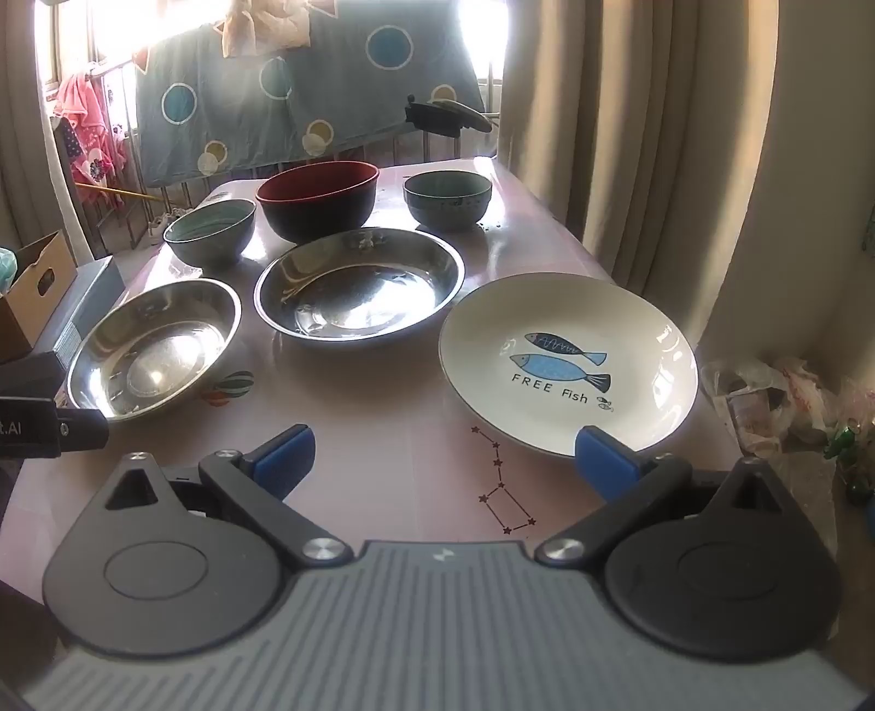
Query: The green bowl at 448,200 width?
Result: 103 millimetres
